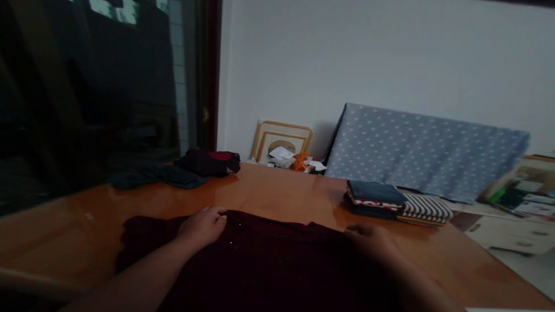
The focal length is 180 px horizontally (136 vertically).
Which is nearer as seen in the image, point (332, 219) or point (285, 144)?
point (332, 219)

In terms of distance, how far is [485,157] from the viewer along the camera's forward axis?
1335 millimetres

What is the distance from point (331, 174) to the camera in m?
1.452

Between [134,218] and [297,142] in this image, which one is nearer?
[134,218]

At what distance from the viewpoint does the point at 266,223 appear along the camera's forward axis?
0.438 m

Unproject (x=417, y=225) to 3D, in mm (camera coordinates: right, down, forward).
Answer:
(478, 316, 561)

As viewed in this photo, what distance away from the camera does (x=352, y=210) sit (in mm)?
589

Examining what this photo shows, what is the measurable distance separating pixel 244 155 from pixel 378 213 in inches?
56.10

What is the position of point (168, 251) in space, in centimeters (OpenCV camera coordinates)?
(-18.5, 21.4, 28.3)

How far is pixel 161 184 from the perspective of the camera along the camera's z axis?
60.7cm

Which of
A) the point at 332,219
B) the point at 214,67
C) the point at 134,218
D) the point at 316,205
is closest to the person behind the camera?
the point at 134,218

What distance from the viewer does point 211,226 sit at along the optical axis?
14.17 inches

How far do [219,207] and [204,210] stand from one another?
1.49 inches

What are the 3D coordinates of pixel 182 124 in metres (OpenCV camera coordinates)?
(-0.749, -0.313, 1.515)

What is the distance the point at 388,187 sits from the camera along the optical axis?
608 mm

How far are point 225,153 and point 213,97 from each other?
80.7 cm

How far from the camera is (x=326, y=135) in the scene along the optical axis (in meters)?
1.514

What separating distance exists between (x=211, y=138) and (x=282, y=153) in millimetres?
586

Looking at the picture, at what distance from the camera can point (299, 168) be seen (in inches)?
55.05

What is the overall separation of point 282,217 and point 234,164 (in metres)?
0.399

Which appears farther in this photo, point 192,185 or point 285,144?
point 285,144

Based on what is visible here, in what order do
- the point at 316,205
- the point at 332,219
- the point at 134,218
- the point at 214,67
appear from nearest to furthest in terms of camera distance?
the point at 134,218 → the point at 332,219 → the point at 316,205 → the point at 214,67

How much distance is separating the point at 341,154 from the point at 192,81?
1.240 meters
